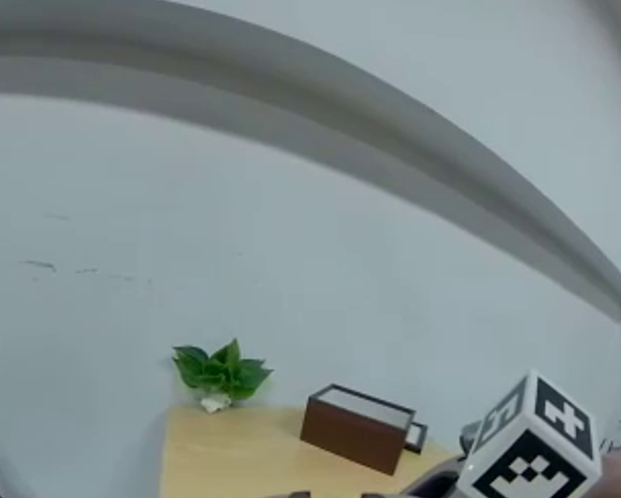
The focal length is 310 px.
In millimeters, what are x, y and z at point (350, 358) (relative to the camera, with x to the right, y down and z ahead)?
(104, 283, 764)

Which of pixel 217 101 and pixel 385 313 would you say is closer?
pixel 217 101

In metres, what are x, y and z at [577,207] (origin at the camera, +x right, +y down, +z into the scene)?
(0.947, -0.214, 0.924)

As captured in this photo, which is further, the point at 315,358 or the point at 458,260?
the point at 458,260

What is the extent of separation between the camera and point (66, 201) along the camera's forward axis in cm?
58.5

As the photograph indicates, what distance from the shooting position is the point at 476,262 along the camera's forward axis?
0.934m

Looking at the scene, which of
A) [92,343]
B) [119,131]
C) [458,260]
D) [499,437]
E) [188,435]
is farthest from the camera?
[458,260]

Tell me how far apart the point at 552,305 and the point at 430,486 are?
129.6cm

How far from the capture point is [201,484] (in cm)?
35.0

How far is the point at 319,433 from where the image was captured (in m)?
0.522

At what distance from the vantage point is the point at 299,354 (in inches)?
28.38

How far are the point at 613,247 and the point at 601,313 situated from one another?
0.517m

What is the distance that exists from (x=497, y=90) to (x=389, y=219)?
489 millimetres

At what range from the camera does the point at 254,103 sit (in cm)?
72.5

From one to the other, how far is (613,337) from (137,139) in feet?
8.277

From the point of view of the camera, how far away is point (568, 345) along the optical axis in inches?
45.79

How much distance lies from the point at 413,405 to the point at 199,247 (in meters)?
0.753

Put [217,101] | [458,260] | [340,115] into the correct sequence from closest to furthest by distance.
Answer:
[217,101], [340,115], [458,260]

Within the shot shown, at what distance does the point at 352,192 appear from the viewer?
794mm

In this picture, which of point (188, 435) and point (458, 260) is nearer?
point (188, 435)

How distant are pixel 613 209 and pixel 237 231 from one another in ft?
5.164

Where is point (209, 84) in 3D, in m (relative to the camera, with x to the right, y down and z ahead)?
(-0.227, -0.380, 0.695)

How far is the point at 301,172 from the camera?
75.2 centimetres
